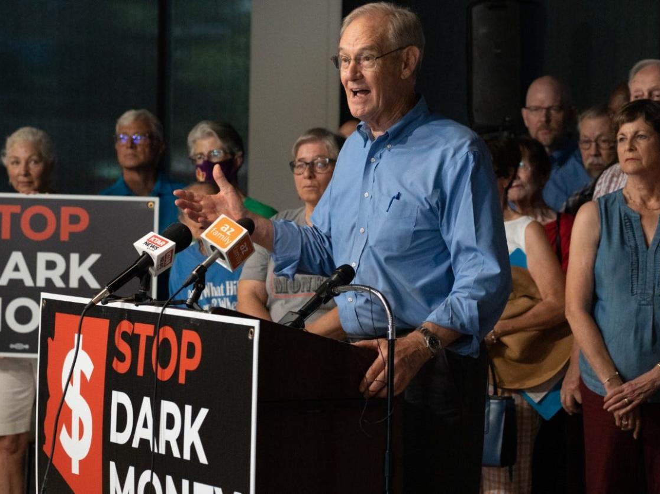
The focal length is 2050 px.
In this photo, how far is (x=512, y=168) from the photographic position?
7.55 metres

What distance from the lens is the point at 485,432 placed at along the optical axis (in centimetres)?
663

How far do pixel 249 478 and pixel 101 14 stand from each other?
924 centimetres

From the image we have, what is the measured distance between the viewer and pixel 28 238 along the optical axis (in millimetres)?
7734

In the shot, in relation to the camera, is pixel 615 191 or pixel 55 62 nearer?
pixel 615 191

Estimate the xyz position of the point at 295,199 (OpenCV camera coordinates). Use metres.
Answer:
(-0.20, -0.27, 11.48)

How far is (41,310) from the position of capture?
491cm

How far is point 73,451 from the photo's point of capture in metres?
4.63

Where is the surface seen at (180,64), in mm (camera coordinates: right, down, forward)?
(-931, -1140, 12804)

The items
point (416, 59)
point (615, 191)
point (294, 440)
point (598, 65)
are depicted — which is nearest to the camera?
point (294, 440)

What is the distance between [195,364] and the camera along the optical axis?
4.04m

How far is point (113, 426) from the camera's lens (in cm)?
439

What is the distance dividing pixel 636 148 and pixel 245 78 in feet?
20.3

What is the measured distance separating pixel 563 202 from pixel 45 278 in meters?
3.04

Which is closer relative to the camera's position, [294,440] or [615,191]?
[294,440]

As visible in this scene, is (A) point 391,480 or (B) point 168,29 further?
(B) point 168,29

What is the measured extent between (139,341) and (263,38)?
737 cm

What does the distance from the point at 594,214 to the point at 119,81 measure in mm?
6449

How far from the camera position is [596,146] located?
938 centimetres

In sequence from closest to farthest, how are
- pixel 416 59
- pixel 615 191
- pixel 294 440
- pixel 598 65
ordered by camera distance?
pixel 294 440 < pixel 416 59 < pixel 615 191 < pixel 598 65

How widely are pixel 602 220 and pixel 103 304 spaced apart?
2.67 metres

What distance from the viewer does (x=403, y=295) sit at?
15.1 ft

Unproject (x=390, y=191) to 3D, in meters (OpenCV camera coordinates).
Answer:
(0.14, -0.13, 4.70)
